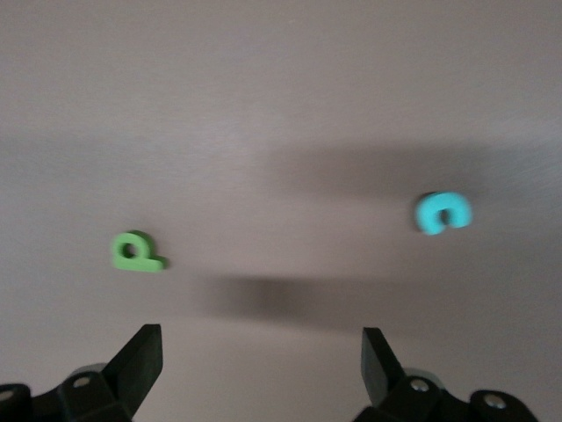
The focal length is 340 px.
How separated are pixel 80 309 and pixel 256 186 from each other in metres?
0.150

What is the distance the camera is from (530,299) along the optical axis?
0.197 m

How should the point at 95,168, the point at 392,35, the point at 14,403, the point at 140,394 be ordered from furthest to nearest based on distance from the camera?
1. the point at 95,168
2. the point at 392,35
3. the point at 140,394
4. the point at 14,403

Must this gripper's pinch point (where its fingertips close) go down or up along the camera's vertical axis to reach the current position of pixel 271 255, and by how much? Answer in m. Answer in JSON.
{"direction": "up", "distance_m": 0.037}

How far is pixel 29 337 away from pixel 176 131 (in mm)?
181

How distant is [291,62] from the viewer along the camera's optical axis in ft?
0.626

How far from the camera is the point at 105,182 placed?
0.703 feet

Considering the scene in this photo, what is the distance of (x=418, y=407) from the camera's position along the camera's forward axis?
0.307 feet

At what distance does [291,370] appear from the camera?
22.0cm

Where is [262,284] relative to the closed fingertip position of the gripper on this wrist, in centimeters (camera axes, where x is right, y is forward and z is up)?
(-0.3, 5.0, 1.9)

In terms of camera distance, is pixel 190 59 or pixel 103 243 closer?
pixel 190 59

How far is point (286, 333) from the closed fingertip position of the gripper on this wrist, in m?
0.056

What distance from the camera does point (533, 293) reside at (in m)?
0.196

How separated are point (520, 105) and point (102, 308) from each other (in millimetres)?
282

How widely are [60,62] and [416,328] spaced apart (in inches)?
10.66

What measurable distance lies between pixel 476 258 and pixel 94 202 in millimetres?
237

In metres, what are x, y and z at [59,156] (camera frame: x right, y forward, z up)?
(-0.143, 0.215, 0.037)

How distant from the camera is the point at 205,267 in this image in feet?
0.709

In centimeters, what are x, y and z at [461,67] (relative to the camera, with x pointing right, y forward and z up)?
(9.6, 18.2, 7.9)

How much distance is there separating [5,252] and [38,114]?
3.80 inches

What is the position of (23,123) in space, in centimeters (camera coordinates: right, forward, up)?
(-16.5, 21.4, 5.8)

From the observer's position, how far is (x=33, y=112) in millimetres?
212

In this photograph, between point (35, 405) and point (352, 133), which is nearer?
point (35, 405)

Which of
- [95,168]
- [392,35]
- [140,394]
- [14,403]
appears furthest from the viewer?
[95,168]

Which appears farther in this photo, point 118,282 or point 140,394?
point 118,282

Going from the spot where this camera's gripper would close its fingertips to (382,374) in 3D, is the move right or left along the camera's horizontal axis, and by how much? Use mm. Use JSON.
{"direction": "right", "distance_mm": 45}

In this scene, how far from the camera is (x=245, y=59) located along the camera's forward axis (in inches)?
7.61
